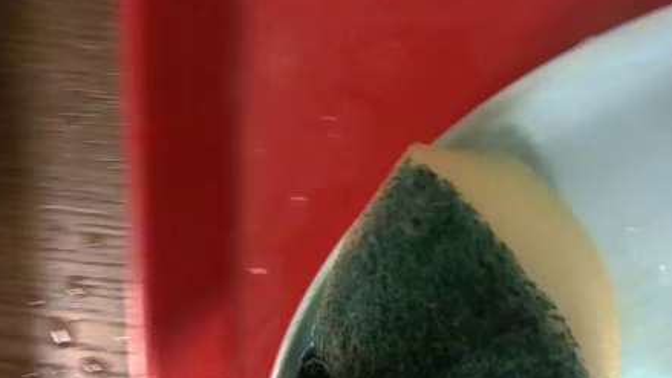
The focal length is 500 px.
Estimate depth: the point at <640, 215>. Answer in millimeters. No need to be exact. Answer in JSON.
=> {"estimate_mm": 93}
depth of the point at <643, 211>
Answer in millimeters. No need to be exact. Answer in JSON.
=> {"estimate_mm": 93}
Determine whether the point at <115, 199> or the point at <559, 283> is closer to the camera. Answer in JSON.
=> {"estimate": "point at <559, 283>"}
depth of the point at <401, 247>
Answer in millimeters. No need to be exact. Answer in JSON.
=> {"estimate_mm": 77}
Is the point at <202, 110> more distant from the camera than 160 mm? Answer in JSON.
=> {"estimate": false}
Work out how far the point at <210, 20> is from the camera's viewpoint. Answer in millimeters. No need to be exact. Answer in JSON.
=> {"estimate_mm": 99}
